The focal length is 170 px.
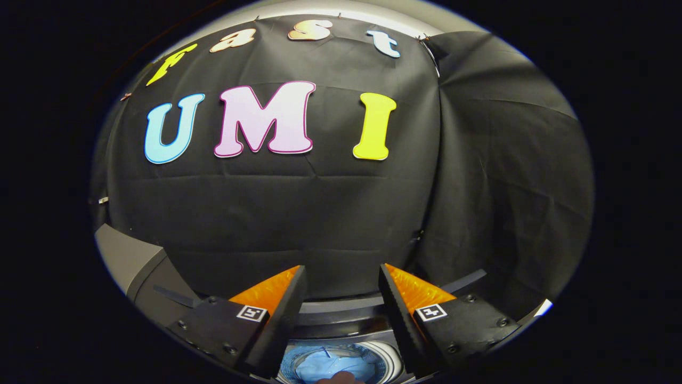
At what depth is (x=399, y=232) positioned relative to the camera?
0.802m

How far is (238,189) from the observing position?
54.5 cm

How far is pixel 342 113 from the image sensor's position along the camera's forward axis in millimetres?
571

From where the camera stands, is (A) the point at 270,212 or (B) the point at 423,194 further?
(B) the point at 423,194

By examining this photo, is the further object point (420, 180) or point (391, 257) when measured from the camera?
point (391, 257)

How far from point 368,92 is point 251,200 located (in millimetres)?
660

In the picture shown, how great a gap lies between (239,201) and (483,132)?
3.227 ft

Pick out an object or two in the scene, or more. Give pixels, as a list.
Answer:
- raised lid (128,258)

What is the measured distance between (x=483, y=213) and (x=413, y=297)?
659 mm

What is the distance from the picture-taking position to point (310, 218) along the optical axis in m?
0.659

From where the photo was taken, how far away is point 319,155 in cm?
59.7

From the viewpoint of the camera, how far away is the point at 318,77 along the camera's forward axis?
0.498 meters

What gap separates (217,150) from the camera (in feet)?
1.561

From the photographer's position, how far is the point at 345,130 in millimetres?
595

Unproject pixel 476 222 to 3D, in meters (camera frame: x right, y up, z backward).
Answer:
(0.528, -0.106, -0.552)

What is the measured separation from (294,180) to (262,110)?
320mm

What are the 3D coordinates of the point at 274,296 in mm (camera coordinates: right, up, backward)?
(-45, -72, -89)
